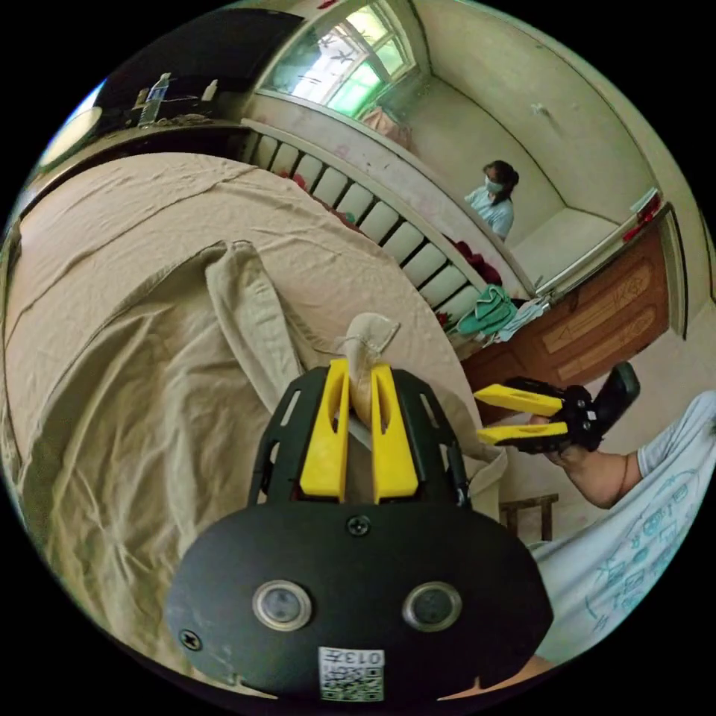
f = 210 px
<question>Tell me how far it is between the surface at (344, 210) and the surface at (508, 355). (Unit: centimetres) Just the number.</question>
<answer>117.5</answer>
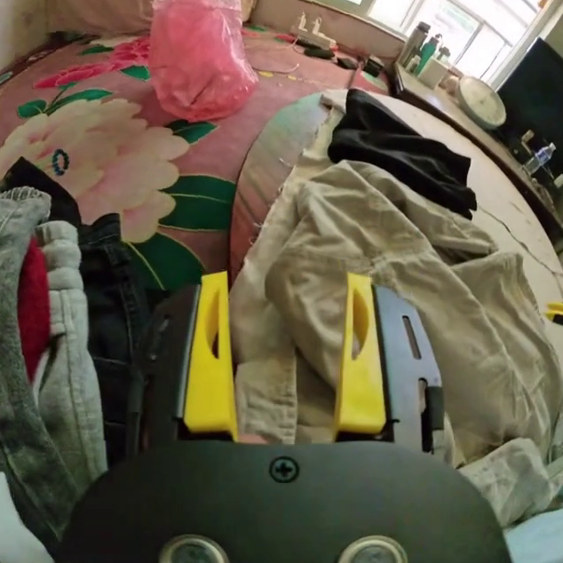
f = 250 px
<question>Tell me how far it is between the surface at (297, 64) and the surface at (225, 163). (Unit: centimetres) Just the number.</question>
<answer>85.5</answer>
